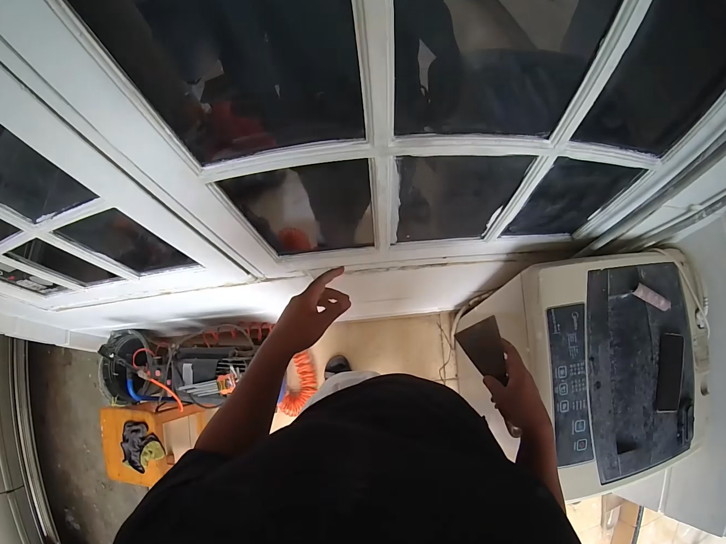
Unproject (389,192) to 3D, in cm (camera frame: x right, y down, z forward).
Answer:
(3.8, -11.5, 47.8)

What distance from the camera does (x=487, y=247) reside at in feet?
2.35

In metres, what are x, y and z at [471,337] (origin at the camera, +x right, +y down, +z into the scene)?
(0.173, 0.100, 0.511)

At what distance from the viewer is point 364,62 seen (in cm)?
25.2

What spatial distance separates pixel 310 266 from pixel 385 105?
0.49 meters

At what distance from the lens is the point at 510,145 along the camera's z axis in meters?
0.37

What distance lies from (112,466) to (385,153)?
1.26 meters

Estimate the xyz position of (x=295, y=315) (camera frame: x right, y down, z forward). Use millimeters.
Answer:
(-95, 61, 470)

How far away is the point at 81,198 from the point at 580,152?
2.290 feet

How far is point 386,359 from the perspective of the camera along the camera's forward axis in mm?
1363

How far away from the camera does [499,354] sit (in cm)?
49.0

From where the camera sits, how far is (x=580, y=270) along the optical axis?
577mm

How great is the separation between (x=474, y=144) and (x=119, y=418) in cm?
123.0

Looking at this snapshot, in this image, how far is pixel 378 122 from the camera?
12.98 inches

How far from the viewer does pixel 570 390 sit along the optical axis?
52.9cm

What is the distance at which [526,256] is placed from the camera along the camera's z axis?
74.7 centimetres

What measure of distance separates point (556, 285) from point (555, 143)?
1.077 feet

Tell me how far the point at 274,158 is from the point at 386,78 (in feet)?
0.55
